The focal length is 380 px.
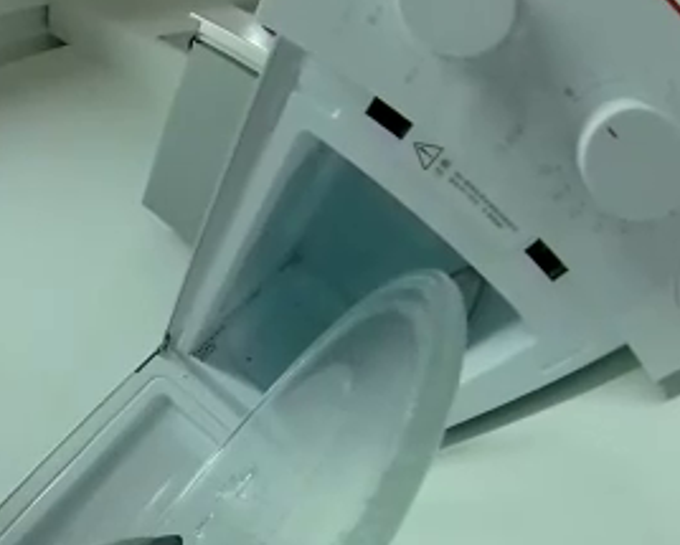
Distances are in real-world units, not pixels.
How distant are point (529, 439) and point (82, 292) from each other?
1.092 meters

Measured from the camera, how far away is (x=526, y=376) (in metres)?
0.239

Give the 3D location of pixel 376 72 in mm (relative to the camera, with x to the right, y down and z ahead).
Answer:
(17, -82, 161)

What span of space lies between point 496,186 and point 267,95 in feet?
0.424

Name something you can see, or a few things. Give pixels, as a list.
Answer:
- plate (318, 447)

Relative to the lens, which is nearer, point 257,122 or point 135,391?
point 257,122

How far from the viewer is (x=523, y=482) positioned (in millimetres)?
215

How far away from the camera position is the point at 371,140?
0.210 metres

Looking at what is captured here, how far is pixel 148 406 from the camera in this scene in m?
0.345

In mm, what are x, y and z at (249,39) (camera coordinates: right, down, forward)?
(-173, -532, 825)

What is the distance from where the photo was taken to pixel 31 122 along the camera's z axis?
1.217 metres

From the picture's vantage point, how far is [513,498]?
0.210 meters

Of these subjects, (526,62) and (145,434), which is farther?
(145,434)

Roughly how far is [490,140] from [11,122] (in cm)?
176.3

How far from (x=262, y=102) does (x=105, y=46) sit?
2023 mm

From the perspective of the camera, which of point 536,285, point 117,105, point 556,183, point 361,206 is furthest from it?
point 117,105

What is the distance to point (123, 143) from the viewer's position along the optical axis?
4.380 ft

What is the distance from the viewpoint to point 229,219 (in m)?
0.275
